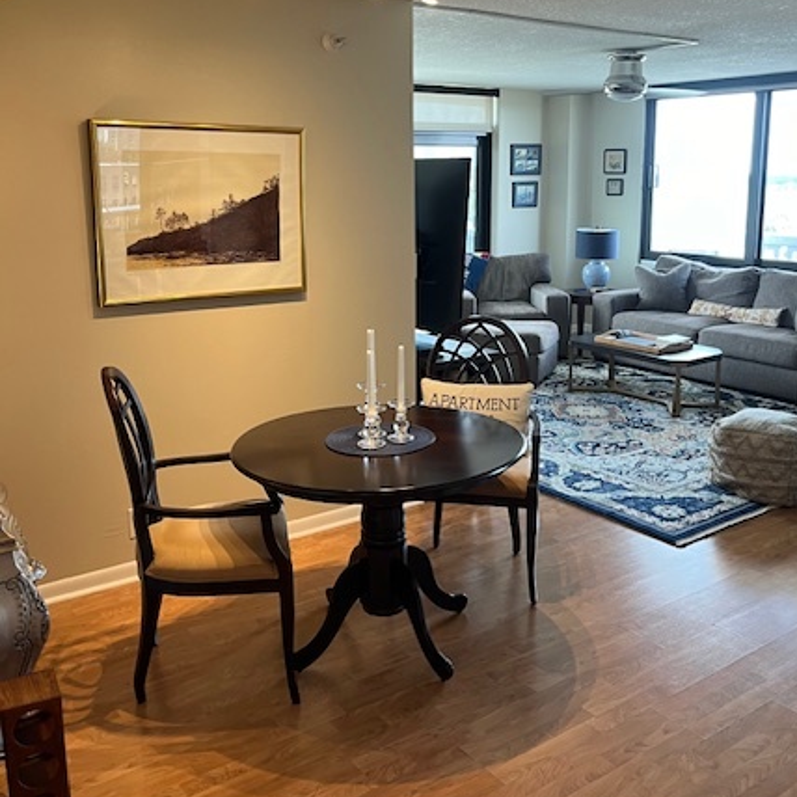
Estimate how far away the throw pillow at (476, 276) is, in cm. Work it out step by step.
Opposite edges: (481, 255), (469, 291)
Real size ≈ 34.4 cm
Size in pixels = √((481 − 469)² + (291 − 255)²) = 38 px
Focal length ≈ 870 px
Distance from the camera = focal length × real size / size in pixels = 870 × 34.4 / 38 = 787.6 cm
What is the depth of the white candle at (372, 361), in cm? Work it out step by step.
Opposite edges: (371, 328), (372, 403)
Real size ≈ 25.3 cm
Size in pixels = √((372 − 371)² + (403 − 328)²) = 75 px
Distance from the camera = focal length × real size / size in pixels = 870 × 25.3 / 75 = 293.5 cm
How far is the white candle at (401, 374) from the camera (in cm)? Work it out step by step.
Opposite edges: (401, 344), (401, 412)
Real size ≈ 23.3 cm
Size in pixels = 412 − 344 = 68 px
Distance from the camera = focal length × real size / size in pixels = 870 × 23.3 / 68 = 298.1 cm
